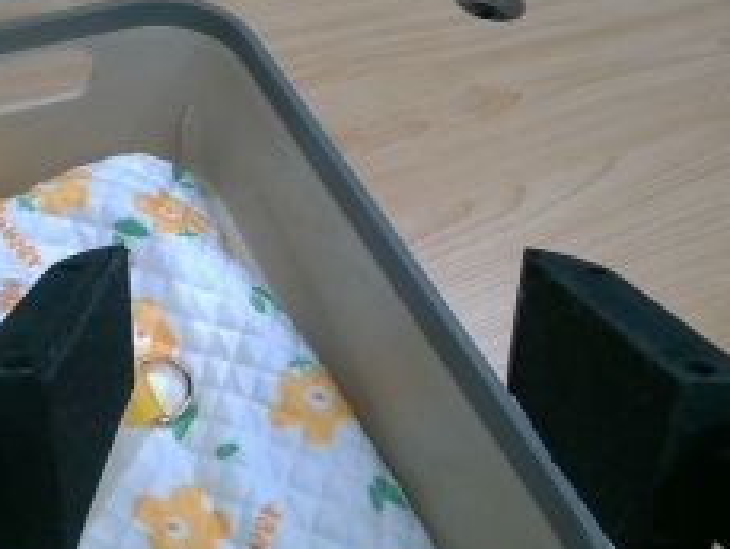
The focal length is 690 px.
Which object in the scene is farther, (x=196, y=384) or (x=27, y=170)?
(x=27, y=170)

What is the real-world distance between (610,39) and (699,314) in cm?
21.0

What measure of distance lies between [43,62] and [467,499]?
225 millimetres

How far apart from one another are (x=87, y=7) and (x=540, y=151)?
244mm

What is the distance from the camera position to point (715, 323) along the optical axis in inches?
13.37

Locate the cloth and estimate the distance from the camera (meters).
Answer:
(285, 416), 0.230 meters

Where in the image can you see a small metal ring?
(170, 391)

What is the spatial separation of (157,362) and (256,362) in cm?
3.6

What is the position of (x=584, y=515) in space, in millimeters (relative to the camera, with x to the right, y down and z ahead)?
(51, 57, 173)

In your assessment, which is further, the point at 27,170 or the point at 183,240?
the point at 27,170

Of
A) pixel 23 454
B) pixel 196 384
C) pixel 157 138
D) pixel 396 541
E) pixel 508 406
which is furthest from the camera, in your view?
pixel 157 138

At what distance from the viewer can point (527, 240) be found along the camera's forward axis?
34.6 centimetres

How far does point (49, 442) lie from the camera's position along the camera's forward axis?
0.217 feet

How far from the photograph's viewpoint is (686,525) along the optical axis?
77mm

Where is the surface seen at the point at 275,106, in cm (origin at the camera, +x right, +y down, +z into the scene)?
(-3.3, -6.1, 24.9)

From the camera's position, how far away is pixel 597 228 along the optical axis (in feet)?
1.19

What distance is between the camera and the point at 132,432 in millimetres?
218

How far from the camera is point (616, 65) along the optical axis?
45.2 centimetres

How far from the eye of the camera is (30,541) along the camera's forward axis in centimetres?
6.9
